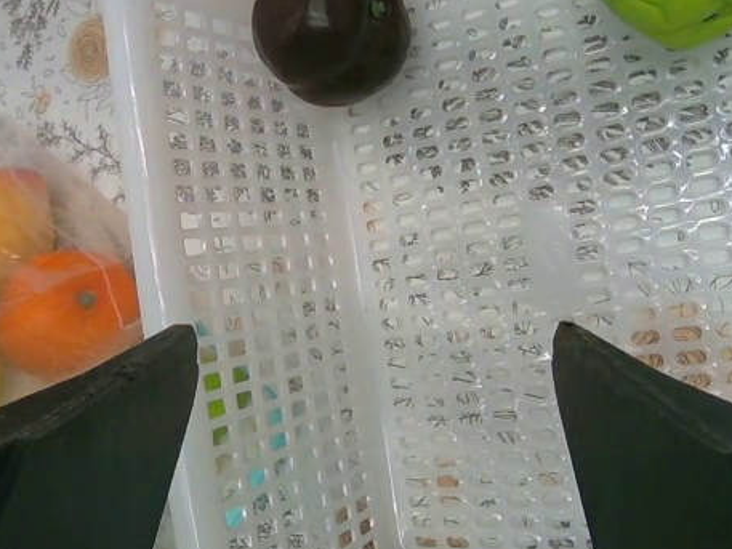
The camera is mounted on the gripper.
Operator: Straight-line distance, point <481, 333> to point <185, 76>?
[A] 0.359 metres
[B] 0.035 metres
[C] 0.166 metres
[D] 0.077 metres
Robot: C
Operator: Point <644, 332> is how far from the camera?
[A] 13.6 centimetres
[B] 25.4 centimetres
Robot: B
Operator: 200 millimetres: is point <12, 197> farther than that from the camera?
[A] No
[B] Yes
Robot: B
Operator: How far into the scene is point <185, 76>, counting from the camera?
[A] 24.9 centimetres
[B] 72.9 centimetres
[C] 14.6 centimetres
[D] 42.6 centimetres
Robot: A
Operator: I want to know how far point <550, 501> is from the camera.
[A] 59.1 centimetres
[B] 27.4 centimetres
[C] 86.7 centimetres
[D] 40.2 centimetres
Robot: B
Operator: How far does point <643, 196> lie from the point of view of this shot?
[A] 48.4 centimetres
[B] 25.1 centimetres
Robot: B
